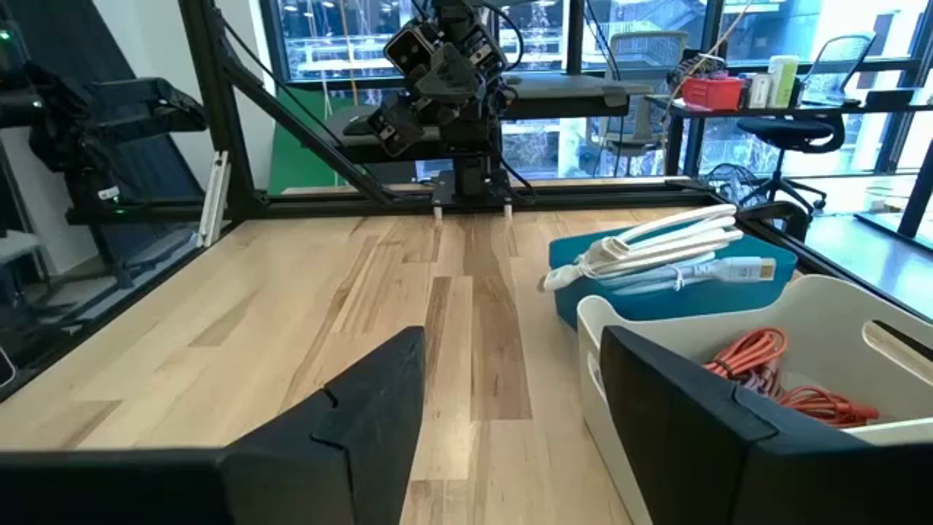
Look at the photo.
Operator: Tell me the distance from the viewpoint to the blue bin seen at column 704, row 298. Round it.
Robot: 35 cm
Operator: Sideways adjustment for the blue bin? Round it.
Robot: Right: 16 cm
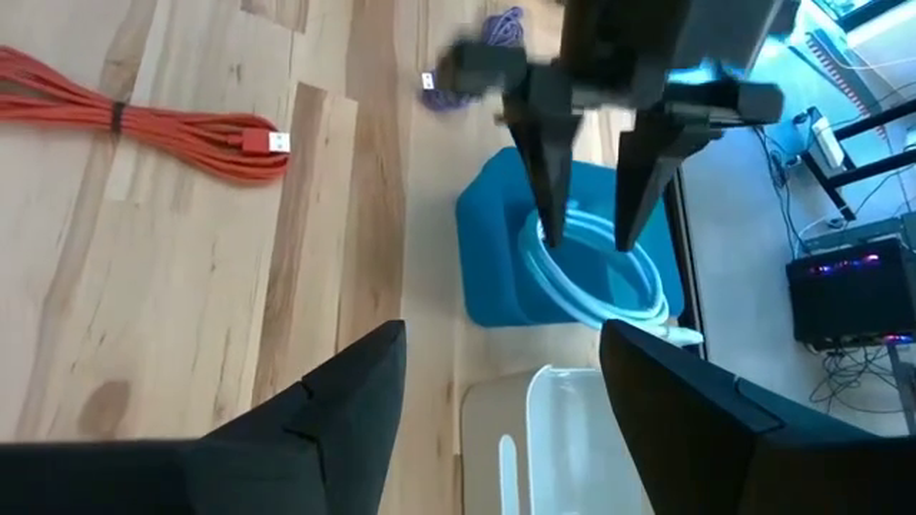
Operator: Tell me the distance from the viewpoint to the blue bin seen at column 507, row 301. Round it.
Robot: 30 cm
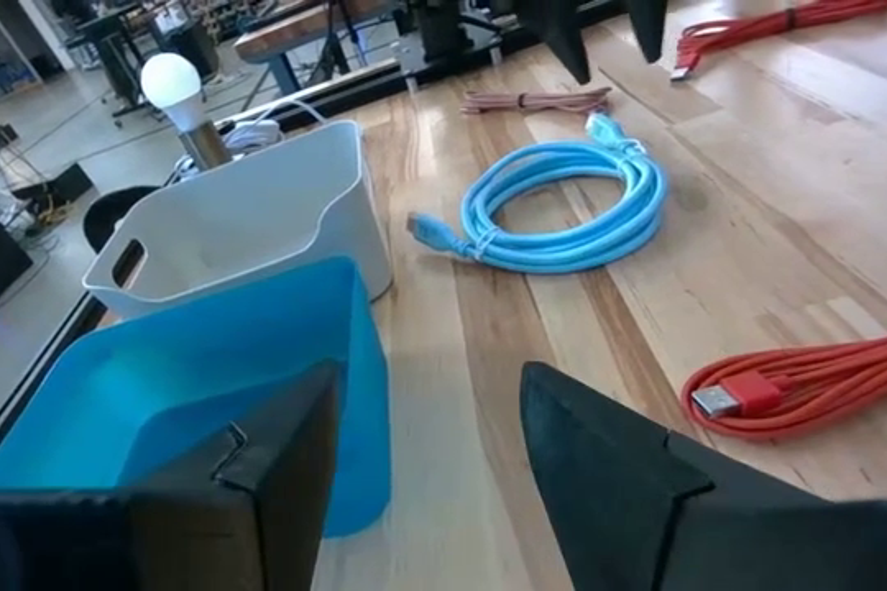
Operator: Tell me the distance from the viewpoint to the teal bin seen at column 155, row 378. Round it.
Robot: 34 cm
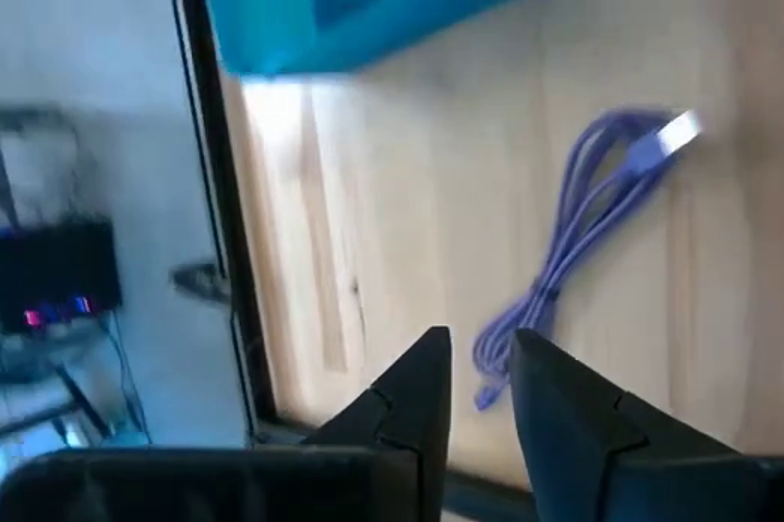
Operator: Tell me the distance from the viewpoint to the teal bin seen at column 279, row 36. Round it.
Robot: 24 cm
